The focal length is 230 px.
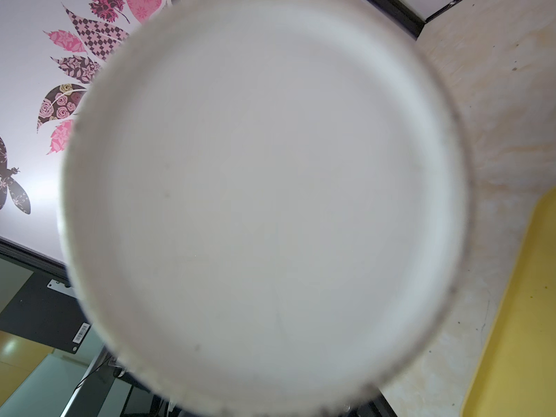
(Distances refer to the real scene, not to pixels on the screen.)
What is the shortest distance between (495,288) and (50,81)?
2.976ft

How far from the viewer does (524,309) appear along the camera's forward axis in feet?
0.841

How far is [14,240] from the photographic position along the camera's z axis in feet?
1.800

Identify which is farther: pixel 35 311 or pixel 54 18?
pixel 35 311

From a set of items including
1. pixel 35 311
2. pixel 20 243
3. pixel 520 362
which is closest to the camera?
pixel 520 362

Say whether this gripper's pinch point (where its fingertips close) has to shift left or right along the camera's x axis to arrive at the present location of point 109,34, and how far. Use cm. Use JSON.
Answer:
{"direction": "left", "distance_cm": 40.9}

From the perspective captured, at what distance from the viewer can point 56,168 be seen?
0.549 meters

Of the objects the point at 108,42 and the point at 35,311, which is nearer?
the point at 108,42

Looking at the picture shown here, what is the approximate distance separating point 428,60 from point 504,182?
38.5 cm

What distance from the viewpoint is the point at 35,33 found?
48.6 cm

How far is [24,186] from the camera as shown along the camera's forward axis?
1.759 feet

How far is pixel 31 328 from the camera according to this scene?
60.7 cm

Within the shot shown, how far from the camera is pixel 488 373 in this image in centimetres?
25.9

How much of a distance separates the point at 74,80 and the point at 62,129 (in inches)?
4.67

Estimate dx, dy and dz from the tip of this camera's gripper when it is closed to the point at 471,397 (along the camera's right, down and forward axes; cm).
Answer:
(20.1, 12.9, 16.5)

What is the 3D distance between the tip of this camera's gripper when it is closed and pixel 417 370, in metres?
0.316

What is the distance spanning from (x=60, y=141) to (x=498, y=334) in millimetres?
871

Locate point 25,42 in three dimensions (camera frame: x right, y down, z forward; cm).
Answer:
(-59.9, -36.7, 48.3)

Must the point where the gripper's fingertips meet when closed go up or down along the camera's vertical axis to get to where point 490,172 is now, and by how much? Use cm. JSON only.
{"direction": "up", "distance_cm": 9.3}

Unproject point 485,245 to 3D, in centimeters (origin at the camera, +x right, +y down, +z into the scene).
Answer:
(24.9, 4.2, 31.0)

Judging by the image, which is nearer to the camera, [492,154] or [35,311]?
[492,154]

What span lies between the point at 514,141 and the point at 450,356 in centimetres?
26.6

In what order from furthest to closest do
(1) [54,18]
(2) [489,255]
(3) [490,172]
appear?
(1) [54,18], (3) [490,172], (2) [489,255]

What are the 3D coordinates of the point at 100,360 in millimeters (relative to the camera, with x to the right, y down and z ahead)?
(-533, 426, 663)

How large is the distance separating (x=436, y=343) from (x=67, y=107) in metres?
0.850

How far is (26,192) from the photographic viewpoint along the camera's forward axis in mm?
539

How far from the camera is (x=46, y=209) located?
557 mm
